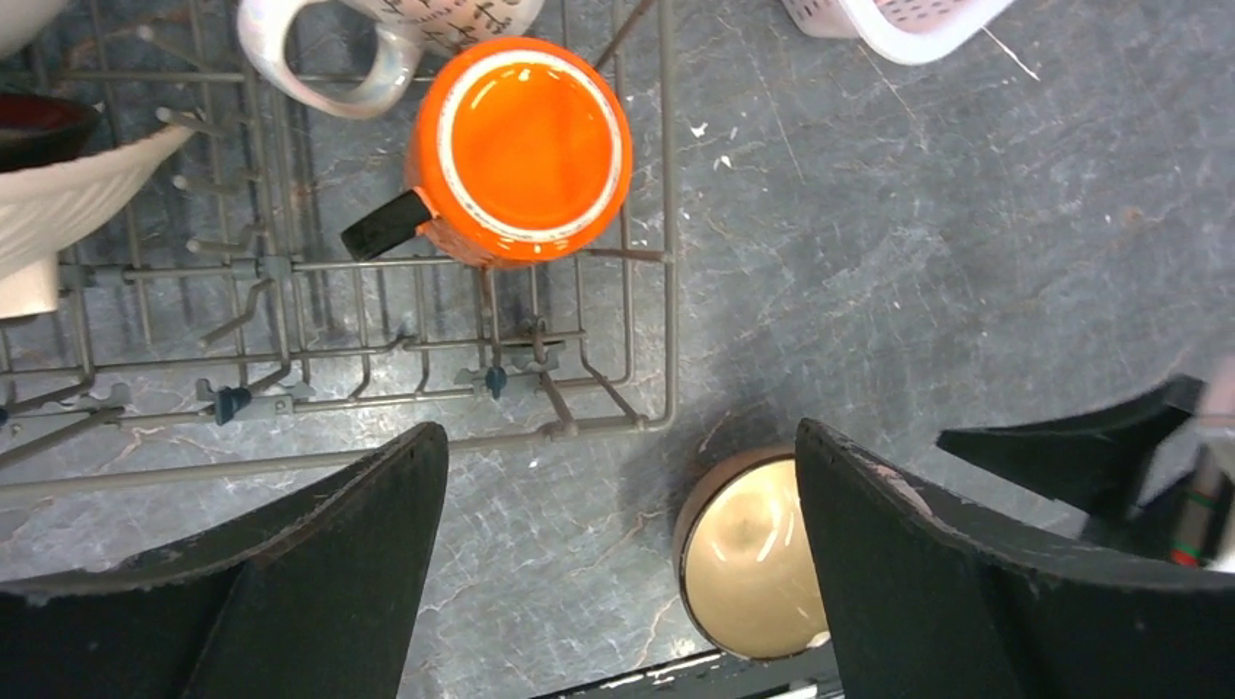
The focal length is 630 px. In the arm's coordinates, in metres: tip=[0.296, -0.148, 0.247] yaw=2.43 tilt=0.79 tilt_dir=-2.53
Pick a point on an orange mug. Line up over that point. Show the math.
Orange mug: pixel (520, 146)
Going straight down, the gripper lands at: (535, 345)
Error right in the picture ~ -0.013 m
Error up in the picture ~ 0.084 m
Picture right, in the arm's axes = (cos(yaw), sin(yaw)) = (cos(2.43), sin(2.43)) = (-0.757, 0.653)
Picture up, in the arm's axes = (-sin(yaw), cos(yaw)) = (-0.653, -0.757)
Move = error right * picture right + error up * picture up = -0.013 * (-0.757, 0.653) + 0.084 * (-0.653, -0.757) = (-0.045, -0.072) m
Target = tip + move = (0.296, -0.148) + (-0.045, -0.072) = (0.251, -0.220) m
Length of the move = sqrt((-0.045)**2 + (-0.072)**2) = 0.085 m
Lined up before the move (within 0.02 m)? 0.085 >= 0.02, so no
